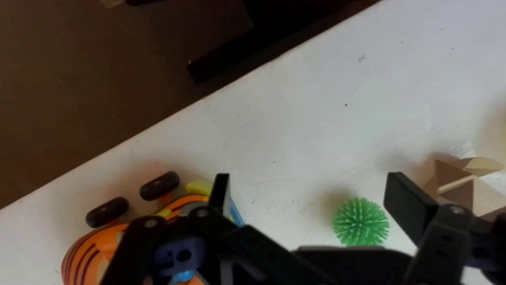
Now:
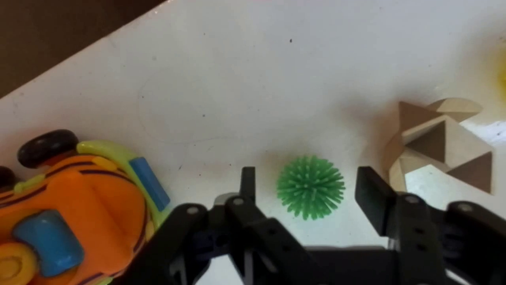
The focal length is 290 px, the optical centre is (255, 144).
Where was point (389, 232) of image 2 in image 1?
on the gripper
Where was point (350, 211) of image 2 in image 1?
[389, 244]
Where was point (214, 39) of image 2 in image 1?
[285, 103]
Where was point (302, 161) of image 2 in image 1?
[355, 204]
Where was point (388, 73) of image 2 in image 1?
[424, 132]
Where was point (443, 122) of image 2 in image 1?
[471, 180]
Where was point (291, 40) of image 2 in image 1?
[346, 105]
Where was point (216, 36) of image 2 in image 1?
[287, 100]
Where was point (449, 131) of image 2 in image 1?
[476, 188]
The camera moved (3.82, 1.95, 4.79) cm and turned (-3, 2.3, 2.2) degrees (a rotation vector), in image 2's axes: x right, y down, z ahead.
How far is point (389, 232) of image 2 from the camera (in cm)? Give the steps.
Same point in image 1: it moves with the camera, so can't triangulate
Estimated depth ≈ 13.0 cm
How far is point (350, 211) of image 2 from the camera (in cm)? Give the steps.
Same point in image 1: (389, 244)
Lens distortion: small
Without the rotation = (389, 244) rotated by (3, -2.3, -2.2) degrees = (376, 221)
Shift in x = 376 - 350 = 26 px
Pixels from centre = 376 - 255 = 121 px
Depth = (focal length * move right - pixels from centre * move ahead) / shift = (290 * 3.82 - 121 * 4.79) / 26 = (1107.8 - 579.59) / 26 = 528.21 / 26 = 20.3 cm
